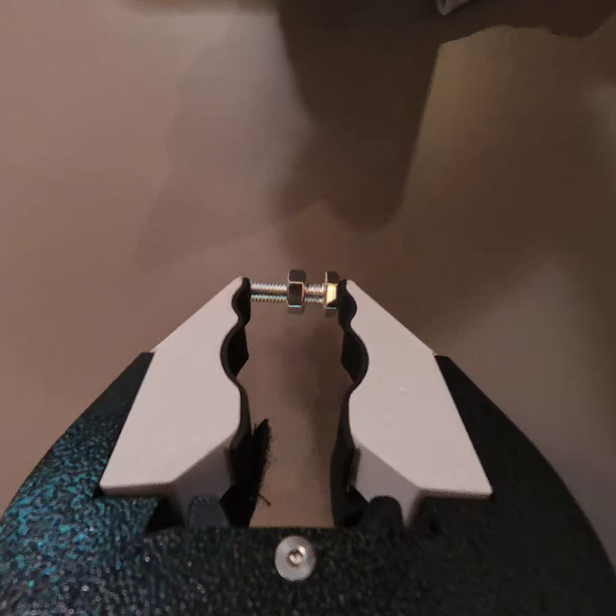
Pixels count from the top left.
Less than 2 in from the camera: is that where the point at (373, 393) is?
(A) No (B) Yes
Answer:
(A) No
the depth at the point at (484, 451)?
(A) 13.3 in (B) 4.7 in (C) 2.8 in (D) 7.9 in
Answer:
(C) 2.8 in
More than 4.3 in between the camera and the point at (25, 416)?
(A) Yes (B) No
Answer:
(A) Yes
the point at (371, 437) further from lens than the point at (16, 234)
(A) Yes (B) No
Answer:
(B) No
What is the depth value of the point at (36, 92)?
(A) 25.1 in (B) 4.6 in (C) 8.1 in (D) 14.2 in
Answer:
(C) 8.1 in
What's the spatial distance between the point at (47, 406) and the point at (36, 92)?
(A) 32.8 in (B) 7.6 in (C) 68.1 in (D) 15.8 in
Answer:
(B) 7.6 in
Camera-to-point at (47, 406) range?
(A) 8.3 in (B) 3.9 in (C) 1.8 in
Answer:
(A) 8.3 in
